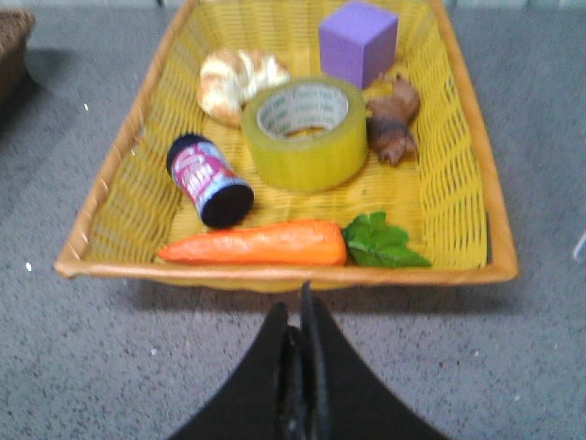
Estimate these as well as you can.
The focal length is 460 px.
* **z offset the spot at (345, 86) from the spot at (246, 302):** 6.7 centimeters.
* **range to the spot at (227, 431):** 6.4 centimeters.
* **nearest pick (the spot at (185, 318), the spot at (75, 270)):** The spot at (75, 270).
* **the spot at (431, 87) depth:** 44.8 centimeters.
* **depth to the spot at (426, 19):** 49.9 centimeters.
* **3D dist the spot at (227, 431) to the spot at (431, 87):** 43.8 centimeters.
